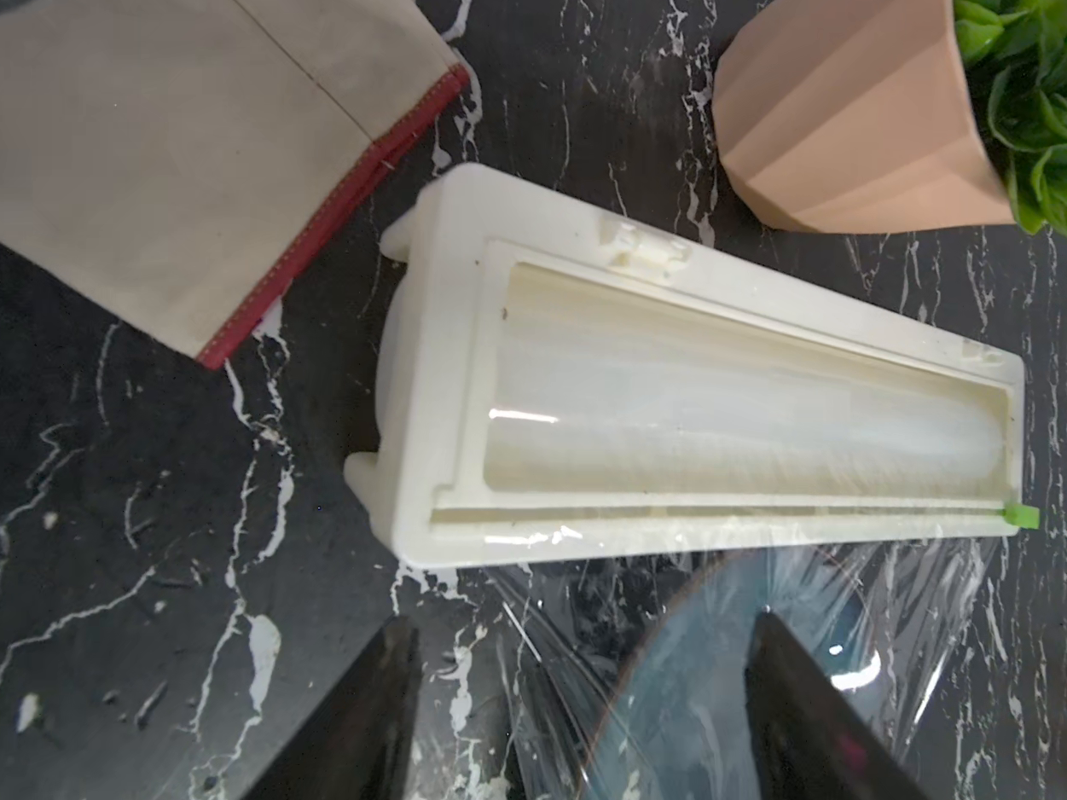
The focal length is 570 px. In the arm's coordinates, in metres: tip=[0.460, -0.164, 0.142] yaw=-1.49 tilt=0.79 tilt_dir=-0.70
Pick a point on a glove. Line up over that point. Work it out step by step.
Glove: pixel (97, 87)
Spot straight below the gripper: (463, 561)
Error right in the picture ≈ -0.077 m
Error up in the picture ≈ 0.115 m
Picture right, in the arm's axes = (cos(yaw), sin(yaw)) = (cos(-1.49), sin(-1.49)) = (0.081, -0.997)
Picture up, in the arm's axes = (-sin(yaw), cos(yaw)) = (0.997, 0.081)
Move = error right · picture right + error up · picture up = -0.077 · (0.081, -0.997) + 0.115 · (0.997, 0.081) = (0.108, 0.086) m
Target = tip + move = (0.460, -0.164) + (0.108, 0.086) = (0.568, -0.078) m
Length of the move = √(0.108² + 0.086²) = 0.138 m
Already lined up (within 0.02 m)? 0.138 ≥ 0.02, so no
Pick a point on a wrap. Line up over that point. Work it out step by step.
Wrap: pixel (893, 602)
Spot straight below the gripper: (463, 561)
Error right in the picture ≈ 0.330 m
Error up in the picture ≈ -0.104 m
Picture right, in the arm's axes = (cos(yaw), sin(yaw)) = (cos(-1.49), sin(-1.49)) = (0.081, -0.997)
Picture up, in the arm's axes = (-sin(yaw), cos(yaw)) = (0.997, 0.081)
Move = error right · picture right + error up · picture up = 0.330 · (0.081, -0.997) + (-0.104) · (0.997, 0.081) = (-0.077, -0.337) m
Target = tip + move = (0.460, -0.164) + (-0.077, -0.337) = (0.383, -0.501) m
Length of the move = √((-0.077)² + (-0.337)²) = 0.346 m
Already lined up (within 0.02 m)? 0.346 ≥ 0.02, so no
